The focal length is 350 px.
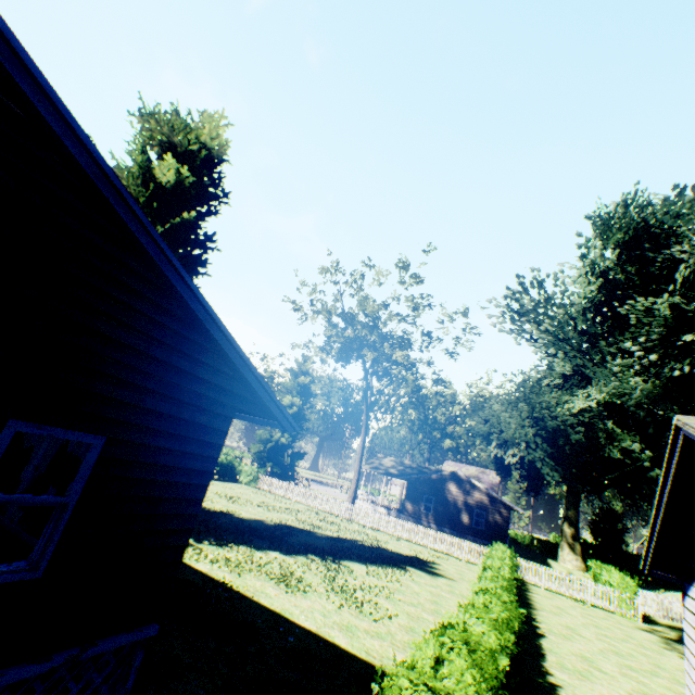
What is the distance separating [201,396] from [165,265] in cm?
227

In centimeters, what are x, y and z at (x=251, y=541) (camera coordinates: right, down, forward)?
(-423, 853, 1529)

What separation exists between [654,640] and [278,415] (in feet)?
78.9

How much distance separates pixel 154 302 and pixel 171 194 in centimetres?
1507

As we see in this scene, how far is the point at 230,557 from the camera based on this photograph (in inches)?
486

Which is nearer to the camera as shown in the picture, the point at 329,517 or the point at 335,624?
the point at 335,624

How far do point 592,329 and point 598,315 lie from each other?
2697mm

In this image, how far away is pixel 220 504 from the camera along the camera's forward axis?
21.6 meters

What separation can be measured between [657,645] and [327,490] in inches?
1747

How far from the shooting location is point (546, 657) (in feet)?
37.2

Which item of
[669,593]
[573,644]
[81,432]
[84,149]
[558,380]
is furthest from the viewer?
[558,380]

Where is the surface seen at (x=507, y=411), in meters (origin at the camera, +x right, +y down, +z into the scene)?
(18.35, 7.28, 39.81)

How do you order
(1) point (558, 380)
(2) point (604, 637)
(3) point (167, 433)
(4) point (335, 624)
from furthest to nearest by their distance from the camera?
(1) point (558, 380)
(2) point (604, 637)
(4) point (335, 624)
(3) point (167, 433)

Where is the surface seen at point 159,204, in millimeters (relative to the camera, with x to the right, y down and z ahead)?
(-9675, -7333, 17844)

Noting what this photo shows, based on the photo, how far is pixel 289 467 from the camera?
1590 inches

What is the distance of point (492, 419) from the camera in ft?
135

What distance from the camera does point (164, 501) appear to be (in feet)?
17.3

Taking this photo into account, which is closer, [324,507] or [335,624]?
[335,624]

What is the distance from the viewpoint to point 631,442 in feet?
105

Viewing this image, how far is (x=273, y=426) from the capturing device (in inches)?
285

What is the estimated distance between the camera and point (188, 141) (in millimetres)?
17734

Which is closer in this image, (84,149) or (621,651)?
(84,149)

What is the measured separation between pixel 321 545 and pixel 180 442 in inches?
611
